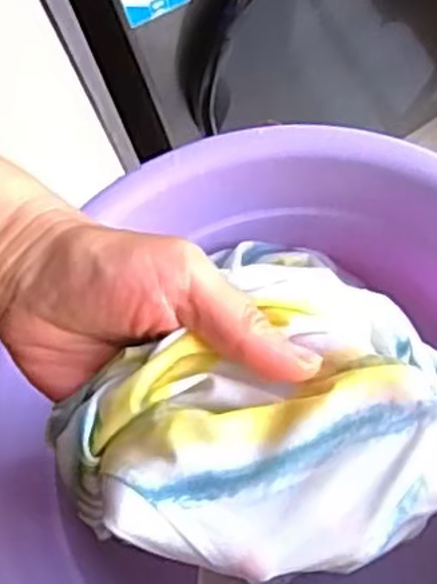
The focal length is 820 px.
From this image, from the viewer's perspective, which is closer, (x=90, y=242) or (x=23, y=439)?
(x=90, y=242)

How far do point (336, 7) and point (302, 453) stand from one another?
1.17 m

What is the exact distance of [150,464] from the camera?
0.29m

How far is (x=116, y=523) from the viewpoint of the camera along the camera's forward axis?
281 millimetres

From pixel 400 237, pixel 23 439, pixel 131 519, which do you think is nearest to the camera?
pixel 131 519

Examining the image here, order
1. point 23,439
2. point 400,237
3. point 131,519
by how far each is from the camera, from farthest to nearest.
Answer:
1. point 400,237
2. point 23,439
3. point 131,519

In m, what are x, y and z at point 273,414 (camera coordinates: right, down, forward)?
(0.020, 0.045, 0.297)

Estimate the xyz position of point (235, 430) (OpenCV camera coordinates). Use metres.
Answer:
(0.007, 0.050, 0.294)

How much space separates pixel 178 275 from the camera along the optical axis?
29.9 cm

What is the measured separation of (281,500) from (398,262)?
0.24m

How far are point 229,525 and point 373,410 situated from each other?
0.07 m

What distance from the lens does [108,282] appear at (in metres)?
0.30

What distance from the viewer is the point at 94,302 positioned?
1.002 ft

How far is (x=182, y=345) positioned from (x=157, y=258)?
0.110ft

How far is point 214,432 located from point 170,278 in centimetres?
5.7

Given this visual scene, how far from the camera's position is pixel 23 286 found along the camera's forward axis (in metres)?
0.32

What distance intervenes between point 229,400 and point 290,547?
5.8 centimetres

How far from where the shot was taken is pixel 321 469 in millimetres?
288

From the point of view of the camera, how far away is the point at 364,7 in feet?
4.35

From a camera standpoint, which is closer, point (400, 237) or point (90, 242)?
point (90, 242)

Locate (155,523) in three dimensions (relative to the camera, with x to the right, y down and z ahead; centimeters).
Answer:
(-2.1, 7.9, 28.2)

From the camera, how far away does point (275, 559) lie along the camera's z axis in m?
0.28
